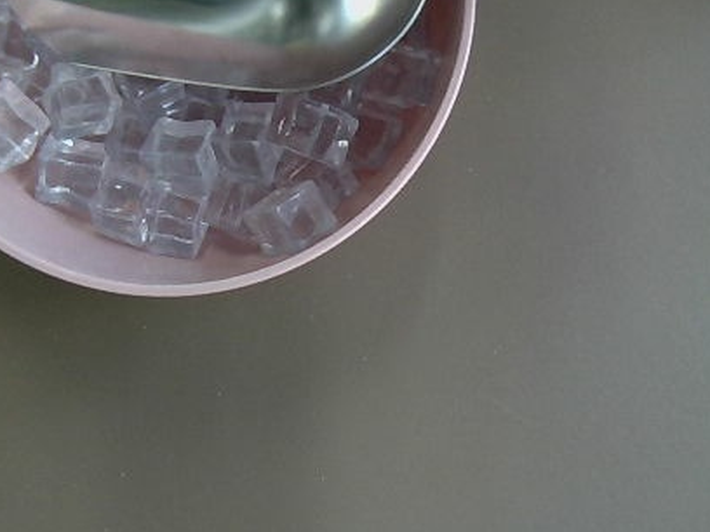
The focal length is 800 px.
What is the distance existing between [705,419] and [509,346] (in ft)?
0.300

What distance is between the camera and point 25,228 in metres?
0.274

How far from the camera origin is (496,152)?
1.177 ft

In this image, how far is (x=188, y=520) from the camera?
0.348 metres

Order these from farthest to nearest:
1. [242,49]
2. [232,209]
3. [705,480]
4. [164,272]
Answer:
[705,480] → [232,209] → [164,272] → [242,49]

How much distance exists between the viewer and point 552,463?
13.64 inches

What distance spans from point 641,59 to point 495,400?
166mm

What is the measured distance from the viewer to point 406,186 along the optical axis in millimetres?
359

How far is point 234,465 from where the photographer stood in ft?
1.147

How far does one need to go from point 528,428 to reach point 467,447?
0.092ft

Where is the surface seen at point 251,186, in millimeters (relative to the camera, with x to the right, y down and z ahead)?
(-40, -31, 315)

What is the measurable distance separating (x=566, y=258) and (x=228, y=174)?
0.151 metres

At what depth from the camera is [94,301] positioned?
358mm

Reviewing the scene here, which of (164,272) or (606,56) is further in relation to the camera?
(606,56)

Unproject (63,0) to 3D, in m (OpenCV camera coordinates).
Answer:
(-0.091, -0.082, 0.255)

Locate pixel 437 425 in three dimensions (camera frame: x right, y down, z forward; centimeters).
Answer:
(3.6, 7.0, 34.9)

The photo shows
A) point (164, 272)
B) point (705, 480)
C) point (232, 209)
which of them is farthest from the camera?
point (705, 480)

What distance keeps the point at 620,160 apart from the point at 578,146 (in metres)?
0.019

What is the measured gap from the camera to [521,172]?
358mm

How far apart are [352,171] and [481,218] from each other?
75 millimetres

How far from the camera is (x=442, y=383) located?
35.0cm

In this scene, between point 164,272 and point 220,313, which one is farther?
point 220,313

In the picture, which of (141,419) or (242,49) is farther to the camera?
(141,419)
